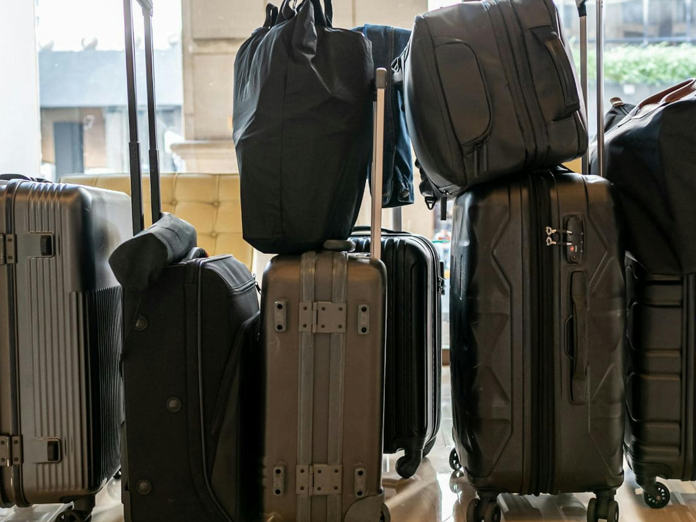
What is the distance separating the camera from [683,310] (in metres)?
1.54

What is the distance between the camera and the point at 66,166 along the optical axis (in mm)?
3477

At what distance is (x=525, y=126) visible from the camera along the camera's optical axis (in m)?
1.47

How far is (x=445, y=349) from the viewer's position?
11.1 feet

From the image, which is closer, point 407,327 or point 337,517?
point 337,517

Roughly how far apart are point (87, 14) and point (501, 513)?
3032 millimetres

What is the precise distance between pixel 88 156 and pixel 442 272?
6.99ft

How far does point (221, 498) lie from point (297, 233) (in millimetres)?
575

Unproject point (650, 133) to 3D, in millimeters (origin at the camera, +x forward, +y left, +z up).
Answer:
(1502, -660, 278)

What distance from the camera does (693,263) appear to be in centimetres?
148

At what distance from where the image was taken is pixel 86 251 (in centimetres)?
155

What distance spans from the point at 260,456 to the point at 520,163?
32.9 inches

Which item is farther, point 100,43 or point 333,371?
point 100,43

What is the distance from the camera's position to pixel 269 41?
1545 millimetres

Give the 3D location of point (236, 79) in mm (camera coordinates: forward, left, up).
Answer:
(1696, 265, 433)

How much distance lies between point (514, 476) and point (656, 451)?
0.35 metres

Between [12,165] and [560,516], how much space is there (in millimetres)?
2806

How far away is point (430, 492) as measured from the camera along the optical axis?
1799mm

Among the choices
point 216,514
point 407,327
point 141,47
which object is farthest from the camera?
point 141,47

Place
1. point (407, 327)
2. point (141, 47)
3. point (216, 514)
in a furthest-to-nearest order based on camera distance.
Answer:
point (141, 47)
point (407, 327)
point (216, 514)

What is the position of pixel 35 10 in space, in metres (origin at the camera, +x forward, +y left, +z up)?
(3.40, 1.48, 1.19)

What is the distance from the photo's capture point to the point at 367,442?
4.85 feet
